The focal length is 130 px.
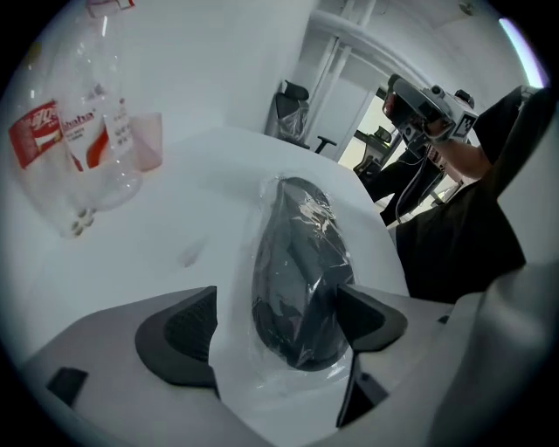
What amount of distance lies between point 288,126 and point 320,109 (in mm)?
690

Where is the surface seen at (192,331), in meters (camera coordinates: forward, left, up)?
(0.061, 0.056, -0.069)

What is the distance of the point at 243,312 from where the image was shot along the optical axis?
100mm

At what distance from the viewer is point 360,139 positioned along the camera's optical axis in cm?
184.8

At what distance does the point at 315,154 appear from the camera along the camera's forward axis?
1.592 feet

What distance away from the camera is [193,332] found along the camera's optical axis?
2.41 inches

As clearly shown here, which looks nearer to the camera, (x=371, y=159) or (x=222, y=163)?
(x=222, y=163)

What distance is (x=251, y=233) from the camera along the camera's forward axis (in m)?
0.158

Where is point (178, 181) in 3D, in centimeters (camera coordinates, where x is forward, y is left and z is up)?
(18.6, 17.3, 7.2)

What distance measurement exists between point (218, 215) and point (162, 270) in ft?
0.301

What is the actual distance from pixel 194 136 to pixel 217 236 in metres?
0.368

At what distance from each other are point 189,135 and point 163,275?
390 mm

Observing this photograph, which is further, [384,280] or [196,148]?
[196,148]

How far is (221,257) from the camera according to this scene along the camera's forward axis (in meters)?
0.127

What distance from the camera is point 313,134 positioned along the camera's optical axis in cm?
158.3

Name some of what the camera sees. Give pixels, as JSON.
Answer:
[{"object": "bagged shoe", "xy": [300, 271]}]

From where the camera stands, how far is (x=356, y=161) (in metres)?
2.094

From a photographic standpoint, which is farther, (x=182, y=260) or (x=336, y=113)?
(x=336, y=113)
